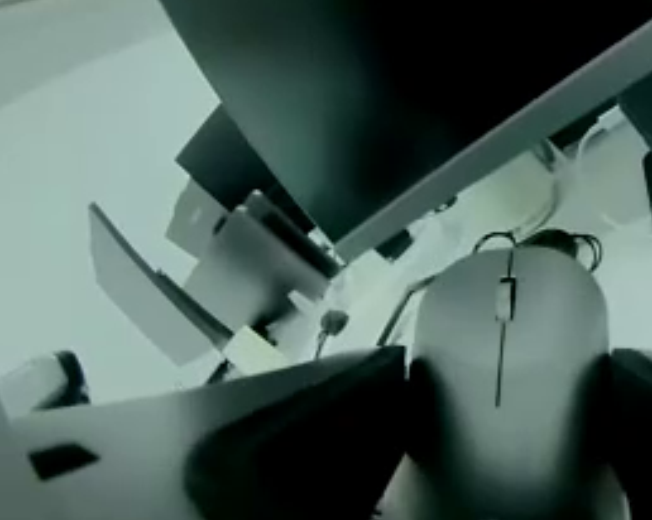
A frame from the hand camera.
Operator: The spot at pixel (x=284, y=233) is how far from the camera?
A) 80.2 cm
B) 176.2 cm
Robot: A
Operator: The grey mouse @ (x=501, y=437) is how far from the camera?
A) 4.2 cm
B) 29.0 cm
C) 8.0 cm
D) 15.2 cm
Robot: C
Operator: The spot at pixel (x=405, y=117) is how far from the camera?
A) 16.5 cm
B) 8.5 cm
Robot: A
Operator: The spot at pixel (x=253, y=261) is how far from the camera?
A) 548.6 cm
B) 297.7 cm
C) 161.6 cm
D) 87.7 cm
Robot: D
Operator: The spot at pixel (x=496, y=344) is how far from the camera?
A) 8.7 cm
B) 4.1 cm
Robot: A
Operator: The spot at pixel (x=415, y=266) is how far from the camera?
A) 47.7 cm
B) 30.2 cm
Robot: A
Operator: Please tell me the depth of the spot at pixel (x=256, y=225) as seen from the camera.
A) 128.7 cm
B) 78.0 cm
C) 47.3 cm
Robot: B
